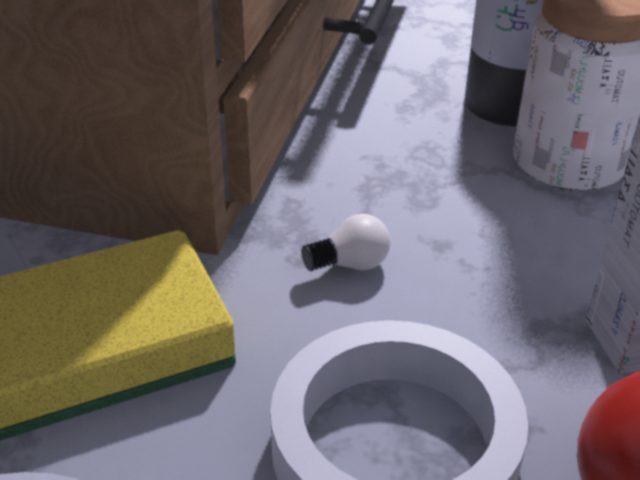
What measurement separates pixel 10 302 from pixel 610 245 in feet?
0.872

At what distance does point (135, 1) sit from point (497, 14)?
235mm

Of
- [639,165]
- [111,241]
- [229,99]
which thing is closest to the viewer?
[639,165]

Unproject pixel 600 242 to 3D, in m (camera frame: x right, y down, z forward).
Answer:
(0.149, 0.001, 0.488)

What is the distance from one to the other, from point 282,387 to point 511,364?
11.1 centimetres

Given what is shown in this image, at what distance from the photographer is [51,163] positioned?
18.35 inches

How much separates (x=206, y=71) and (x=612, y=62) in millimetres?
206

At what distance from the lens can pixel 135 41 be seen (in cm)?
40.9

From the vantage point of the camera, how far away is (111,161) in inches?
17.93

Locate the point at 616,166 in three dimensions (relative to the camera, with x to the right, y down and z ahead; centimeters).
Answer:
(16.5, -4.1, 51.2)

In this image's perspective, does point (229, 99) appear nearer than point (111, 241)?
Yes

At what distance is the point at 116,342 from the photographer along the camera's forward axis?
15.25 inches

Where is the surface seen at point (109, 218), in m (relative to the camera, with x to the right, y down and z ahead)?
(-0.110, -0.011, 0.479)

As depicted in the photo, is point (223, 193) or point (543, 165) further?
point (543, 165)

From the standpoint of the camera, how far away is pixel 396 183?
1.733 feet

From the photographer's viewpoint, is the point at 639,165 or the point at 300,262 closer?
the point at 639,165

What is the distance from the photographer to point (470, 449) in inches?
14.96

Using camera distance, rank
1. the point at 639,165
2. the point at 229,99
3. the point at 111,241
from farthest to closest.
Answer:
1. the point at 111,241
2. the point at 229,99
3. the point at 639,165

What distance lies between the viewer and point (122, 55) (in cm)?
41.5

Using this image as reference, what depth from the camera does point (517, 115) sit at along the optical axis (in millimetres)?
573

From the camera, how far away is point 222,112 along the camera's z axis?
1.490 feet

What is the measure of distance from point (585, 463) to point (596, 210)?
21.0 centimetres

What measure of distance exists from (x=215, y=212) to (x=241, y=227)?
0.120 ft
